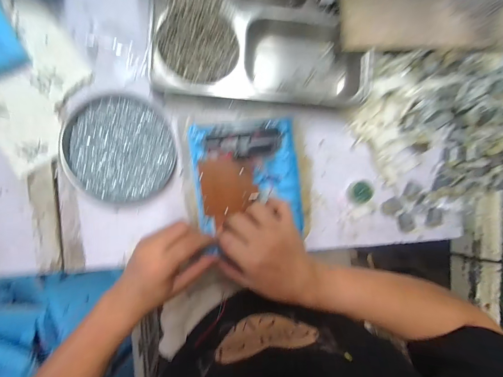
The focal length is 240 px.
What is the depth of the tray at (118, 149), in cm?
31.9
